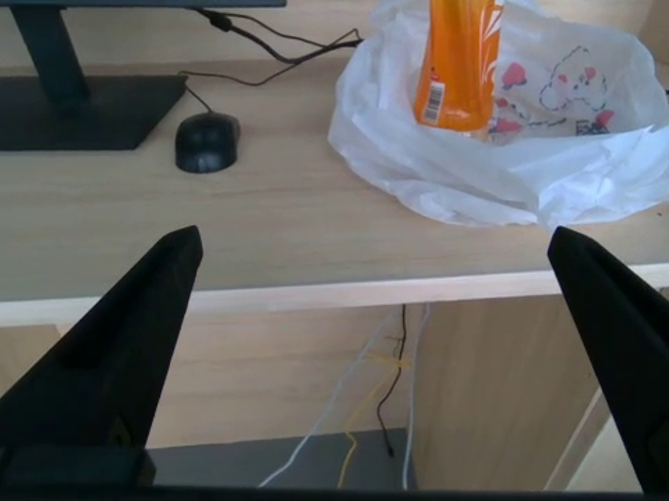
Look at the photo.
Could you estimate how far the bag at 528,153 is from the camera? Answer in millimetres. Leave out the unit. 223
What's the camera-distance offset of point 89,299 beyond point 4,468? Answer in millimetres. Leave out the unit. 196
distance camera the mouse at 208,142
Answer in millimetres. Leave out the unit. 382
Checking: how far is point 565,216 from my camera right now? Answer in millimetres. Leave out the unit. 230
